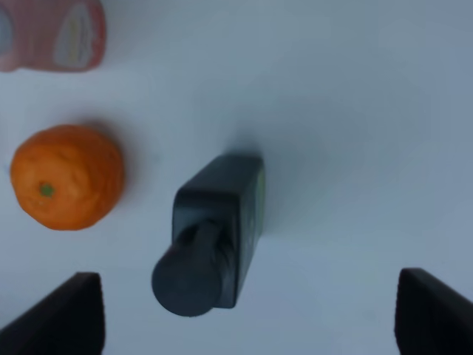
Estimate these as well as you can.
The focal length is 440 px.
> What about the black bottle at [211, 237], within 50 mm of the jaw tips? Answer yes or no.
No
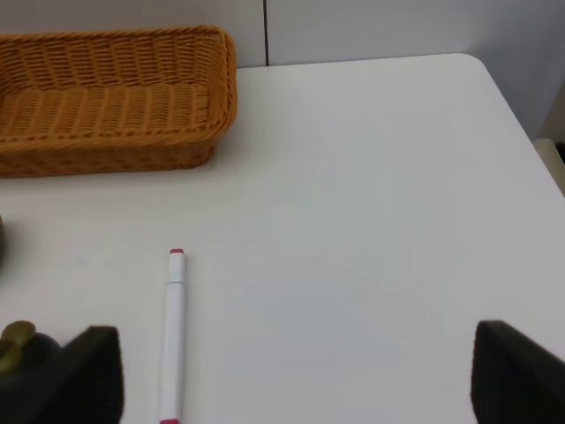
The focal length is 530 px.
> What about the marker, within 500 mm of the jaw tips? Answer yes or no.
Yes
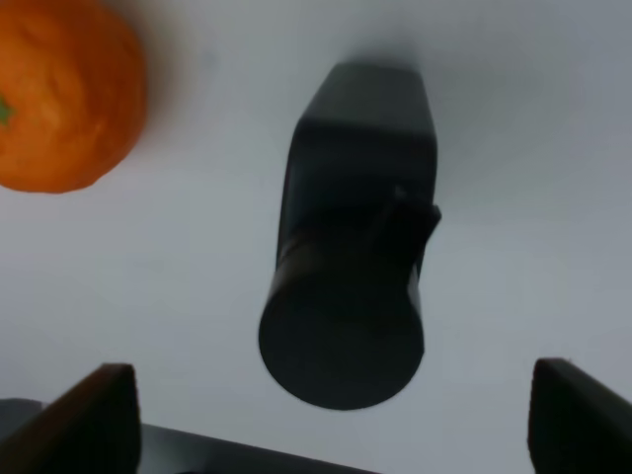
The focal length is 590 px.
> What about the bottle, within 50 mm of the jaw tips? Answer yes or no.
Yes
